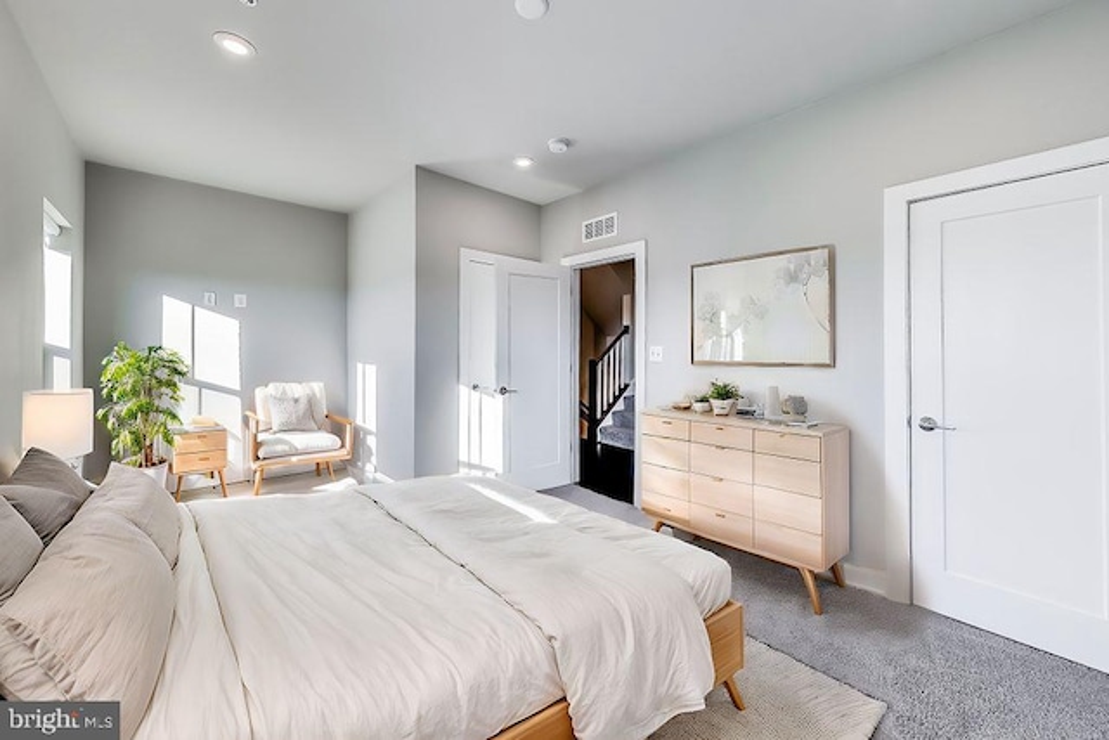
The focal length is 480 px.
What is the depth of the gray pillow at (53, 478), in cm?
170.6
